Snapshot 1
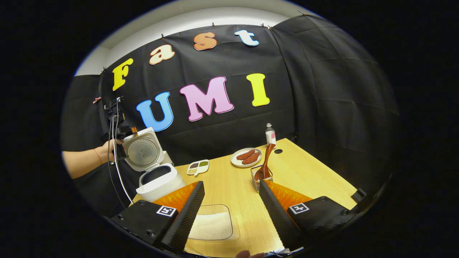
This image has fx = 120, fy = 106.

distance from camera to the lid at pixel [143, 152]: 498 mm
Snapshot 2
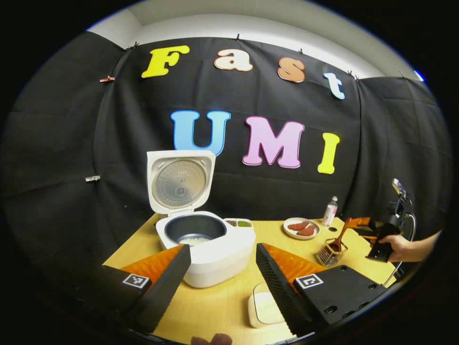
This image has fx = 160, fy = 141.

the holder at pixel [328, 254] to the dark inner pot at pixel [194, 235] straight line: 542 mm
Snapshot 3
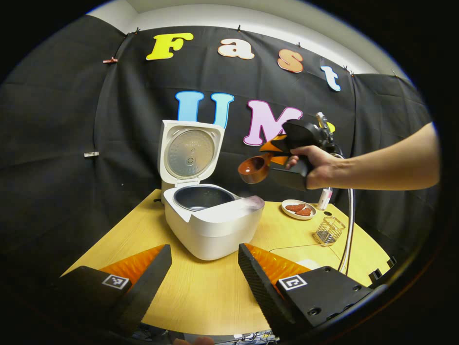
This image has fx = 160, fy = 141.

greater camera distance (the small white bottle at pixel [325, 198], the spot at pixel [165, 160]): the small white bottle at pixel [325, 198]
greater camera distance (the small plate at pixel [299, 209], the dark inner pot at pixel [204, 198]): the small plate
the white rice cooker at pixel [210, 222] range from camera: 324 mm
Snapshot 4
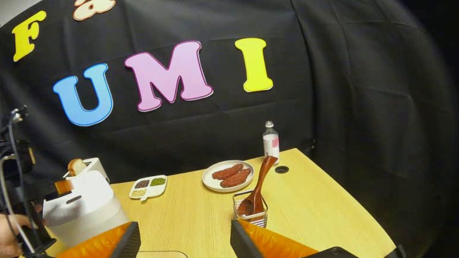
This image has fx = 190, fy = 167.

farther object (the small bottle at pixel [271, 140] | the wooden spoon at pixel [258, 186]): the small bottle
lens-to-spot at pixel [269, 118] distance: 1002 mm
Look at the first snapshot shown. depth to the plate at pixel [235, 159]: 731 mm
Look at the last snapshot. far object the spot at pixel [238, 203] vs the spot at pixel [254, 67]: the spot at pixel [254, 67]
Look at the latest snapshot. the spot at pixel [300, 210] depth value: 483 mm
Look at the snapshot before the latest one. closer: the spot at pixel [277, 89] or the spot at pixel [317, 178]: the spot at pixel [317, 178]
